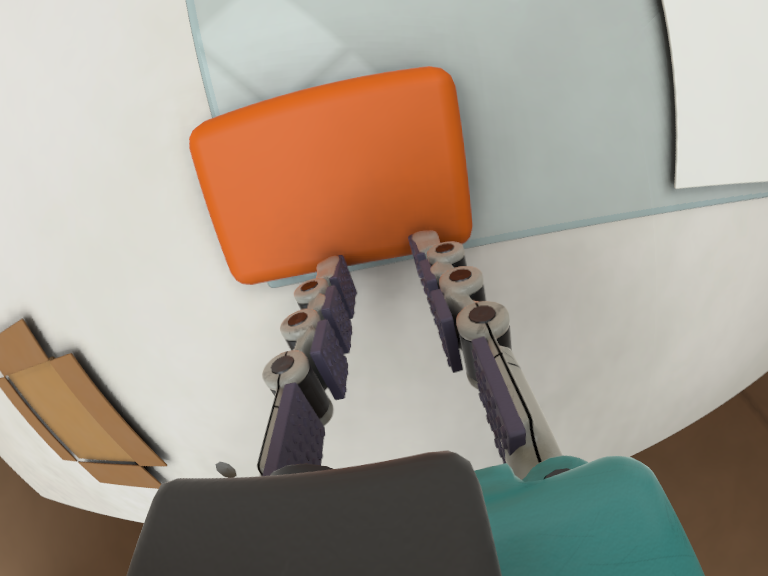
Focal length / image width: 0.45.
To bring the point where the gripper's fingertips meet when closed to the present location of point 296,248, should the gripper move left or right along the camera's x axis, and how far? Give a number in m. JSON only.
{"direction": "left", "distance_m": 0.041}

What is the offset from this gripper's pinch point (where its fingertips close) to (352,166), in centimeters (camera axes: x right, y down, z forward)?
(-1.3, -5.1, -0.6)

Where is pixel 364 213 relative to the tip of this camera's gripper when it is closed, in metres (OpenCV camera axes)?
(-0.008, -0.032, 0.005)

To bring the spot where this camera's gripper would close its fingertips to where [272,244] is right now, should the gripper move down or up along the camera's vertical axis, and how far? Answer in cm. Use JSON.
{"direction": "up", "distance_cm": 1.9}

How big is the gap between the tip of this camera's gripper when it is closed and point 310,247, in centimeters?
4.0

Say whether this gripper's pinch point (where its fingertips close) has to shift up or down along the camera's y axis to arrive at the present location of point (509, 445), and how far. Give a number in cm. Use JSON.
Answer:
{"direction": "down", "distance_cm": 3.3}

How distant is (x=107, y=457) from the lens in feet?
0.987

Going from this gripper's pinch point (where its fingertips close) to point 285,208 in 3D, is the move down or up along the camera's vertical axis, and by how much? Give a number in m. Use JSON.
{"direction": "up", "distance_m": 0.035}

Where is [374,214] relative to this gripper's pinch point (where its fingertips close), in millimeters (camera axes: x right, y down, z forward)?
(-4, -32, 5)

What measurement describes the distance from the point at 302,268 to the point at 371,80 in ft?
0.309

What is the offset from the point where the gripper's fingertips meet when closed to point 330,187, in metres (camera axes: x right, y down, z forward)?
(-0.023, -0.043, -0.002)

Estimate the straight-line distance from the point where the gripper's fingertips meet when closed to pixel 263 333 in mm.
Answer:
111

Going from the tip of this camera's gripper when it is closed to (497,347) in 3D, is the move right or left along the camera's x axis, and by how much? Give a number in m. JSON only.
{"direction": "right", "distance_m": 0.028}

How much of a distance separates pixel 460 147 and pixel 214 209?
119mm

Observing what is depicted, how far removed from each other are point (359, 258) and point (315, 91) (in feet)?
0.265

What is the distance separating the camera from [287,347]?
0.225 metres

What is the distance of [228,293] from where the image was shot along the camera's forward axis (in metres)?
0.204

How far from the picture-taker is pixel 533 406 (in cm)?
6.9

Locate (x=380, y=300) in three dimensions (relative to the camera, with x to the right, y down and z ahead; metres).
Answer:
(-0.002, 0.008, 0.210)

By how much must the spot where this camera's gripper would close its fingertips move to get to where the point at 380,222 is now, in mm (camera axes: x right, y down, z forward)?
(-1, -28, 7)
